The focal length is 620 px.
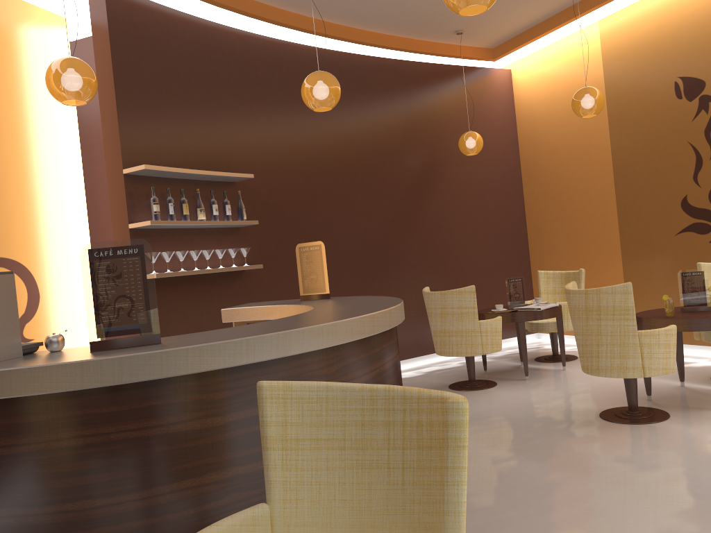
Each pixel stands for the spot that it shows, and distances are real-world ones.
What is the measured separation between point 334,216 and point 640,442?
402 centimetres

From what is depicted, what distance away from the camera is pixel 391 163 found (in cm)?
752

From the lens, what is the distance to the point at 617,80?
7079mm

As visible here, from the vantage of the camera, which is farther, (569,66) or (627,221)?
(569,66)

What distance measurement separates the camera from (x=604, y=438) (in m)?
4.12

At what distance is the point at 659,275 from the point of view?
6.83m

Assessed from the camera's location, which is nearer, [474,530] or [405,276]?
[474,530]

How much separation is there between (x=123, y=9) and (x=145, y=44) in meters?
0.32

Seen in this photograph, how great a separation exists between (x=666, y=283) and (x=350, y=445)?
6072 millimetres

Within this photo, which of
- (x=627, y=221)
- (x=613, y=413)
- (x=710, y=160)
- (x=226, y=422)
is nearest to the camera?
(x=226, y=422)

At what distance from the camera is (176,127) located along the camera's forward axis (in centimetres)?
551

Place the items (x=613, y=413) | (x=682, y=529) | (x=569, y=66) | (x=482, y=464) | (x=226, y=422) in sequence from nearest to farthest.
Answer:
(x=226, y=422)
(x=682, y=529)
(x=482, y=464)
(x=613, y=413)
(x=569, y=66)

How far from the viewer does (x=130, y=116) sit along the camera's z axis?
5.10m

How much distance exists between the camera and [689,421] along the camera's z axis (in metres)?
4.29

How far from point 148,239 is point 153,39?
1.78 meters

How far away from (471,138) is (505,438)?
409cm

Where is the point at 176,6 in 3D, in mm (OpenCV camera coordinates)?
(-1670, -2420, 5731)

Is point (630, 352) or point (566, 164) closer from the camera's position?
point (630, 352)

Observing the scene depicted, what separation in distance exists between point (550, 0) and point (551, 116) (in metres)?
1.62

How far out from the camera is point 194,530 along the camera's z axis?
2234 mm

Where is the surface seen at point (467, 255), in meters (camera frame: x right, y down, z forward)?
(1.47, -0.15, 8.08)

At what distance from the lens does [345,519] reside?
1753mm

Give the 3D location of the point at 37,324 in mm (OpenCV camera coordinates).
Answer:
(-2578, 470, 4986)
